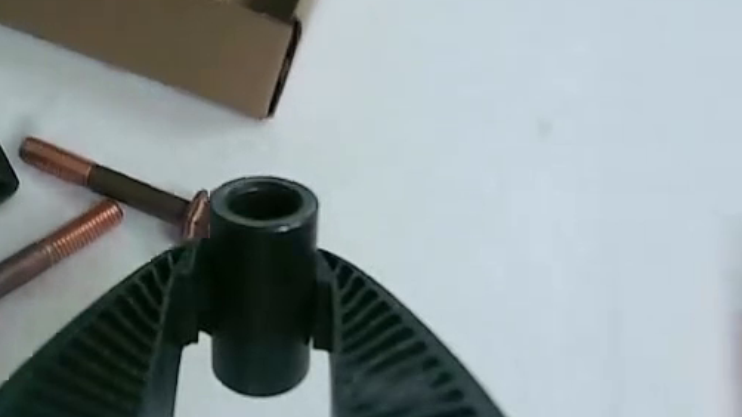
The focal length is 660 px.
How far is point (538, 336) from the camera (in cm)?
24.8
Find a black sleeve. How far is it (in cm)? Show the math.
Position in the image: (262, 330)
Edge pixels: (266, 176), (266, 397)
Apparent size = 397 − 176 = 221 px
Actual size ≈ 4.4 cm
Distance = focal length × actual size ÷ apparent size = 660 × 4.4 ÷ 221 = 13.1 cm
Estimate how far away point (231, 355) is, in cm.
13.1
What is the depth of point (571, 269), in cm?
26.9
